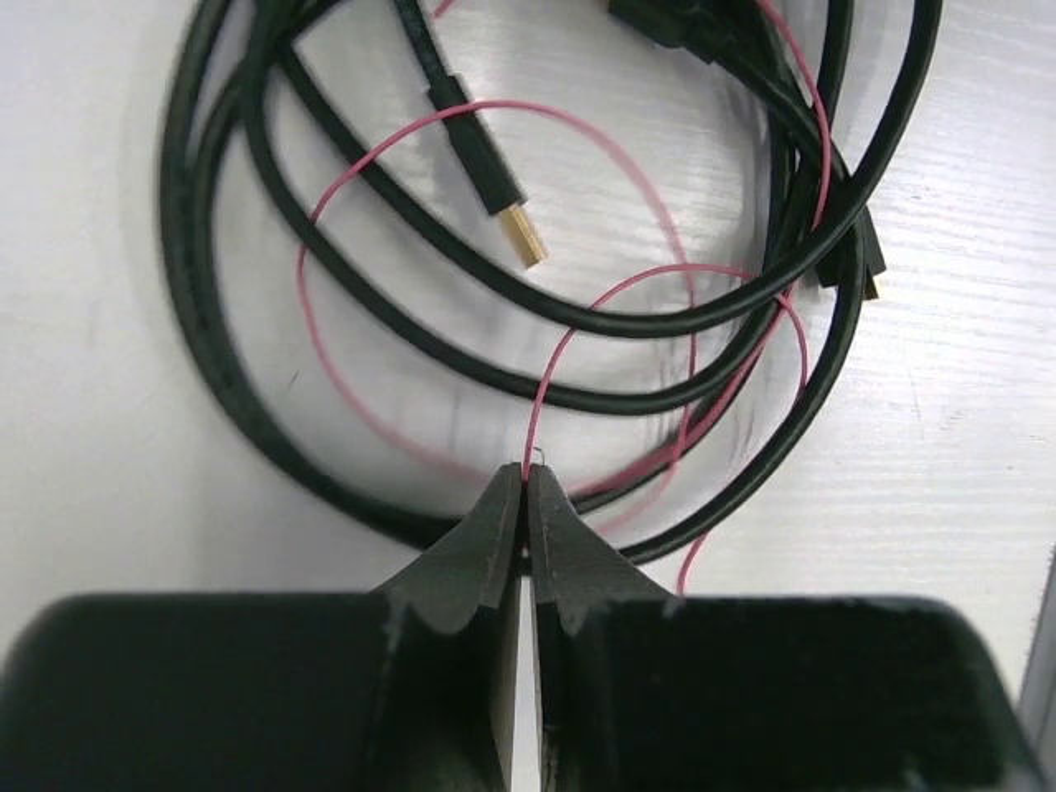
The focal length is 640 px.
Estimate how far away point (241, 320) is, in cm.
14.4
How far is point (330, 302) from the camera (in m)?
0.145
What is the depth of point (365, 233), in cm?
14.3
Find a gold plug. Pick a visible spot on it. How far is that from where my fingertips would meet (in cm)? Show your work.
Where the fingertips would meet: at (505, 491), depth ≈ 14.9 cm
Gold plug: at (515, 221), depth ≈ 13.1 cm
Forward = object depth - fingertip depth = 13.1 - 14.9 = -1.8 cm
Right of the fingertips ≈ 0.2 cm
Down from the fingertips ≈ -5.7 cm
Distance = √(forward² + right² + down²) = √((-1.8)² + 0.2² + (-5.7)²) = 6.0 cm
